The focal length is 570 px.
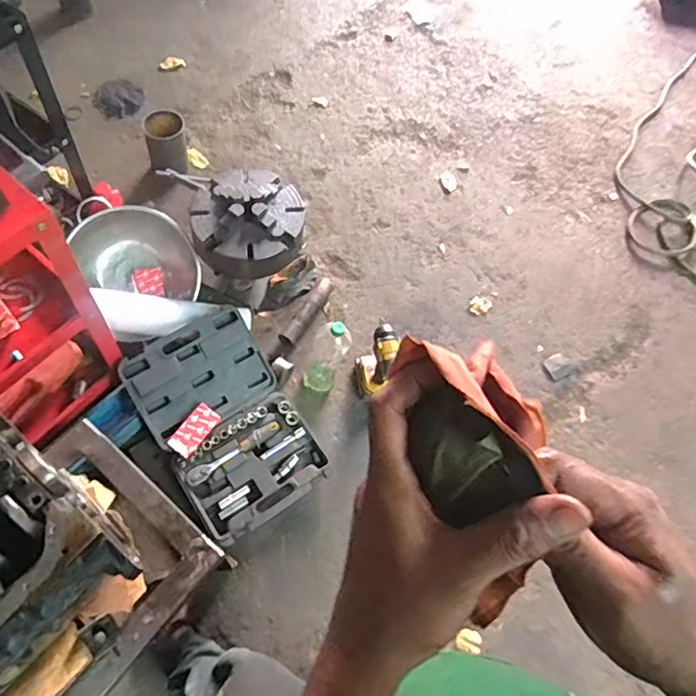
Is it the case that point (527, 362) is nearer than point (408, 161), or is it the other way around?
point (527, 362)

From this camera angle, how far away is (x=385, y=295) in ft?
5.752

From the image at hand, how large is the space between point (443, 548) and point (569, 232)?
1906 millimetres

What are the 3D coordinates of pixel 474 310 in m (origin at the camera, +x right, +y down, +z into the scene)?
(0.387, -0.120, 1.779)

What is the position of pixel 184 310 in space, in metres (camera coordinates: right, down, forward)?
(-0.426, -0.100, 1.445)

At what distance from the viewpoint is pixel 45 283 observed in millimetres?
1172

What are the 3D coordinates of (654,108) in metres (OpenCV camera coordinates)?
(1.262, -0.994, 2.391)

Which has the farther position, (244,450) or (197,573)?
(244,450)

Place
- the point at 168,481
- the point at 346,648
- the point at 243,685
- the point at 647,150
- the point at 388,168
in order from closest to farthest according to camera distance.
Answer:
the point at 346,648, the point at 243,685, the point at 168,481, the point at 388,168, the point at 647,150

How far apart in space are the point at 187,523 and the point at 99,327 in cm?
45.2

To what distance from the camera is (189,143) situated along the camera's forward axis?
6.244 ft

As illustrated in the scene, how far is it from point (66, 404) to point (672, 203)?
7.147 feet

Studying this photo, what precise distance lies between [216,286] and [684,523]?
4.687 ft

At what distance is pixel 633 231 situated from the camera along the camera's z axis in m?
2.030

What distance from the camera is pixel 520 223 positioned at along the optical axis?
1.985 meters

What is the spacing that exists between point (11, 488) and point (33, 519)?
0.163 ft

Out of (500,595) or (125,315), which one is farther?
(125,315)

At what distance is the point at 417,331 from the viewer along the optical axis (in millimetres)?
1714

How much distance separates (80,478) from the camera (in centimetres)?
106.2

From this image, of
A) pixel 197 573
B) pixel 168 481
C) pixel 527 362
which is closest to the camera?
pixel 197 573

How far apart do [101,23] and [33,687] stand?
2284mm

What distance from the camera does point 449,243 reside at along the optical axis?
189.4 centimetres

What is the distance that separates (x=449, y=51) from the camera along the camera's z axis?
2.395 meters
